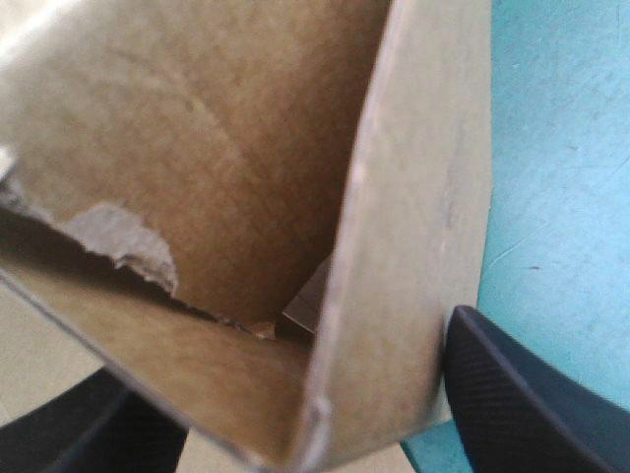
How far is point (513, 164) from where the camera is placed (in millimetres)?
226

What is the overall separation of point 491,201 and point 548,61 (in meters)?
0.072

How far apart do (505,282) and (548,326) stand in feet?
0.079

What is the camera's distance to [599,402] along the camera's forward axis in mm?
78

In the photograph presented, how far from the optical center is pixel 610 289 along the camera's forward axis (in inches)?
7.87

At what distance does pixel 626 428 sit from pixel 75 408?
8.2cm

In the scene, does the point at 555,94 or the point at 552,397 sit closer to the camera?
the point at 552,397

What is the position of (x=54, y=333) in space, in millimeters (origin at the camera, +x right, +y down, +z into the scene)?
(-153, 71, 290)

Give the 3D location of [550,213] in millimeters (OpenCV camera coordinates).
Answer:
(104, 0, 215)

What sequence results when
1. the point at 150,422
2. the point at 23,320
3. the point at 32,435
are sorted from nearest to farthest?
1. the point at 32,435
2. the point at 150,422
3. the point at 23,320

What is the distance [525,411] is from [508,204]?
0.516ft

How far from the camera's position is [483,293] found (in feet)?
0.714

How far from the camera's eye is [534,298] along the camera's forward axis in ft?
0.687

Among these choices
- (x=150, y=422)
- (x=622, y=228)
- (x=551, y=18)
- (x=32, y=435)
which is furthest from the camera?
(x=551, y=18)

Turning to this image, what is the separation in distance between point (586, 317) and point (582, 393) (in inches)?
5.45

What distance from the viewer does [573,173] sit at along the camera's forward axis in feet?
0.707

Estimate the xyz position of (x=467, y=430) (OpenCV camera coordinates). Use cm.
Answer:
(3.3, 4.7, 10.6)

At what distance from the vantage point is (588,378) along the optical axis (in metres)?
0.195

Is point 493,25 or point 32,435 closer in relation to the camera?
point 32,435

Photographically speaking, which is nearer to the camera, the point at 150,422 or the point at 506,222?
the point at 150,422

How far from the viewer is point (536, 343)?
0.672 feet

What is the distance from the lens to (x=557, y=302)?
20.6cm
